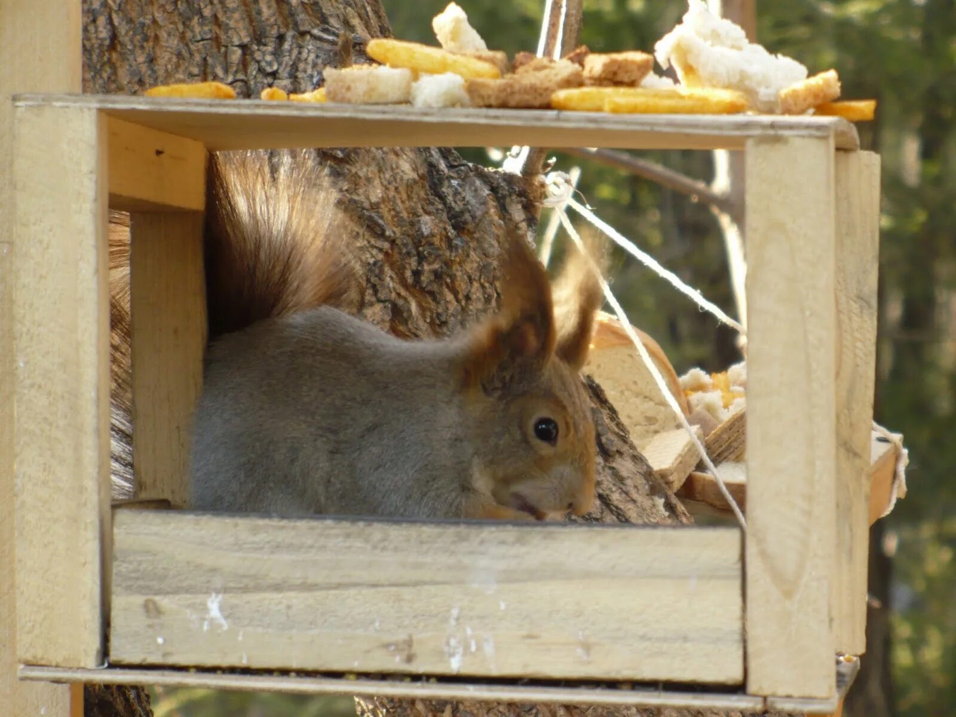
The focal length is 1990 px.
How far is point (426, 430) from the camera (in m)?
0.843
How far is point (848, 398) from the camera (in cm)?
74.9
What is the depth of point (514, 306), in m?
0.806
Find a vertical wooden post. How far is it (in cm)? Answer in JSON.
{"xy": [63, 385], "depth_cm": 73.4}
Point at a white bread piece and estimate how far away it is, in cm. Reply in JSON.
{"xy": [368, 84], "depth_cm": 70.0}
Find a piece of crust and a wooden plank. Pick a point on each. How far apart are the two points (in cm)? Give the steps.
Piece of crust: at (525, 87), depth ≈ 69.6 cm
Wooden plank: at (442, 124), depth ≈ 71.4 cm
Offset across the image ≈ 3.1 cm
Depth offset = 71.4 - 69.6 = 1.8 cm
Distance = √(offset across the image² + depth offset²) = √(3.1² + 1.8²) = 3.6 cm
